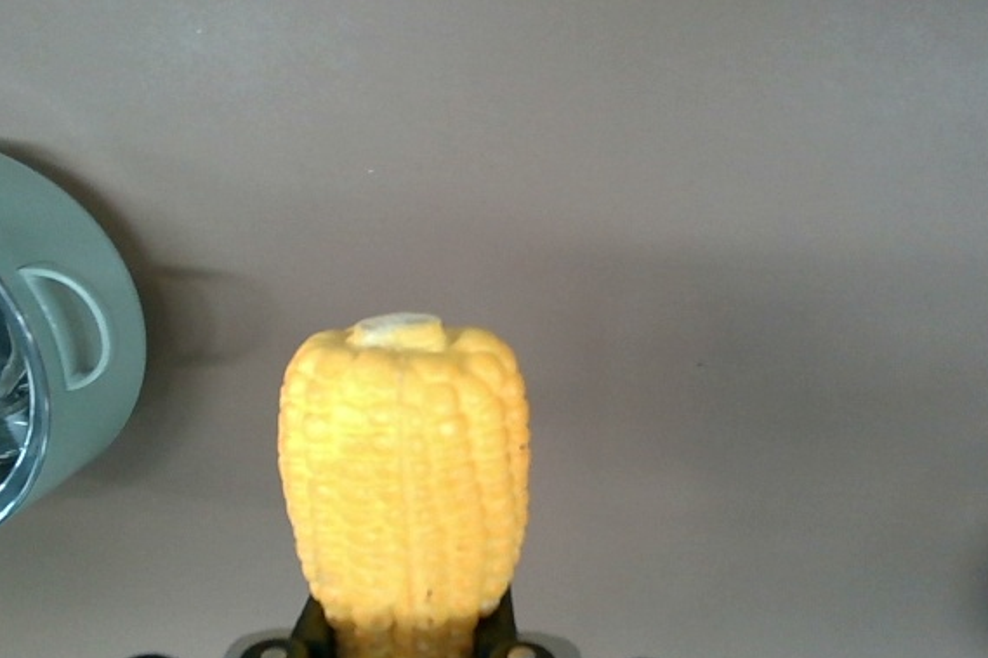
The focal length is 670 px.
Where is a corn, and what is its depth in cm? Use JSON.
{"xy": [401, 445], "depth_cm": 11.9}
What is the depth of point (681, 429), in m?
0.51
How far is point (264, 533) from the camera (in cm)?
55.3
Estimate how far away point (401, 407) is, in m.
0.12
